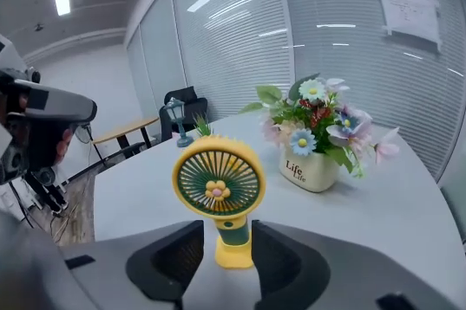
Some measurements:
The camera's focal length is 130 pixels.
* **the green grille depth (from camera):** 102 millimeters.
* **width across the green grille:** 67 millimeters.
